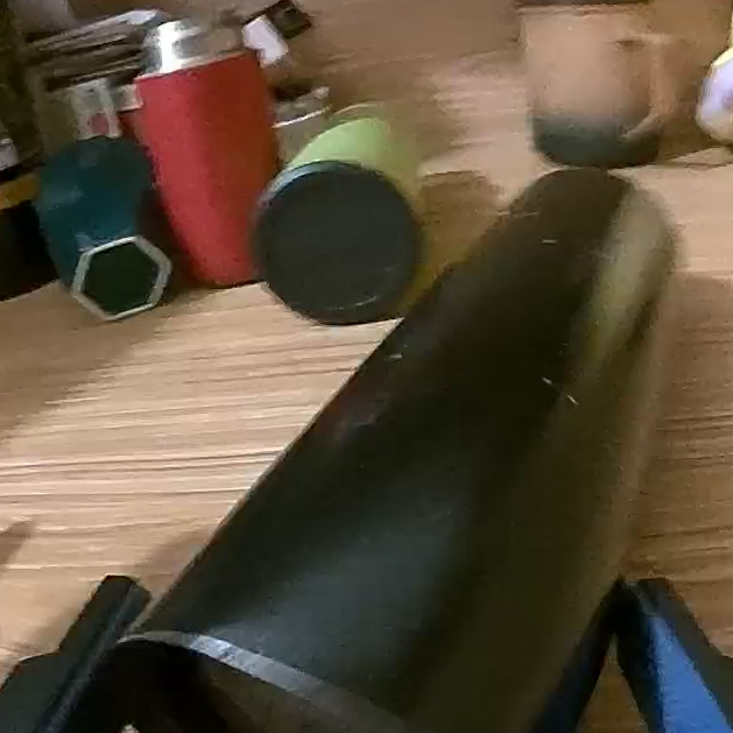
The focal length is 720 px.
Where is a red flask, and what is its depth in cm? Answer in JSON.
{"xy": [204, 162], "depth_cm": 30.1}
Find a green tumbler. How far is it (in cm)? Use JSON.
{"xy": [344, 215], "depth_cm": 25.7}
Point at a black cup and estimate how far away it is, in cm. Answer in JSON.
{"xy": [431, 517], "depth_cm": 9.6}
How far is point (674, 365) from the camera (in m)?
0.221
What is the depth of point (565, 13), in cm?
37.1
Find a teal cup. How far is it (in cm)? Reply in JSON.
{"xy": [105, 232], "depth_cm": 29.9}
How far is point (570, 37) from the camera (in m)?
0.378
